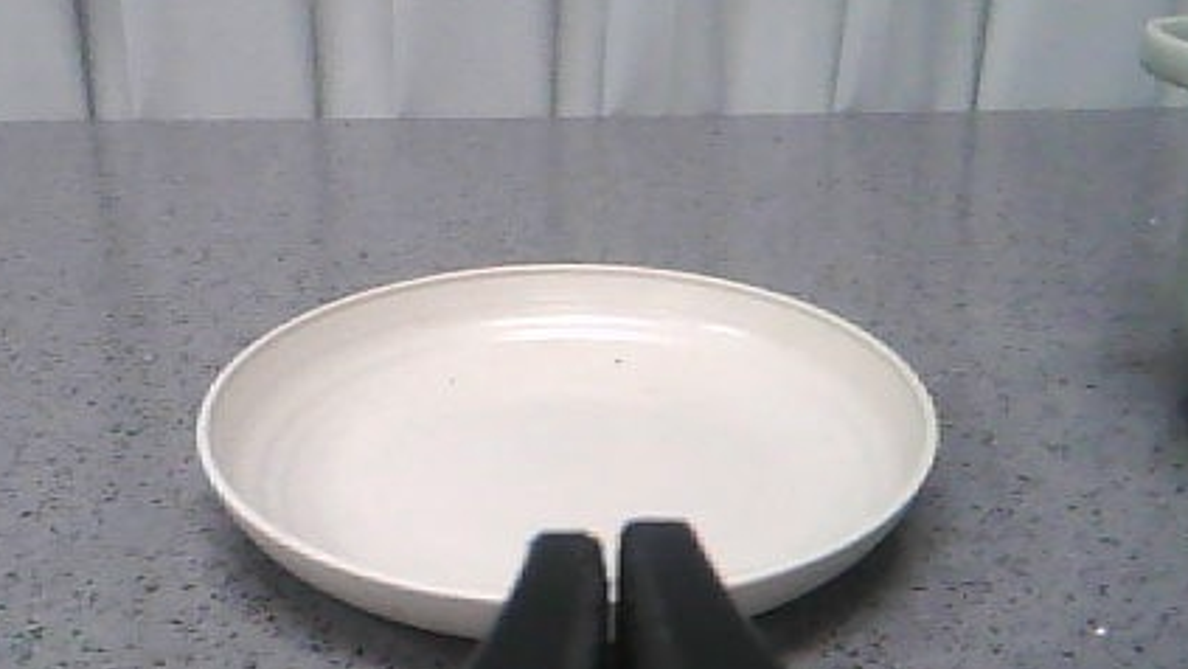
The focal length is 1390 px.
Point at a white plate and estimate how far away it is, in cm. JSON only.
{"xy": [422, 425], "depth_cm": 40.3}
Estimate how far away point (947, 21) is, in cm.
78.9
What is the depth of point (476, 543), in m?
0.348
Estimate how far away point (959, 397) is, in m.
0.444
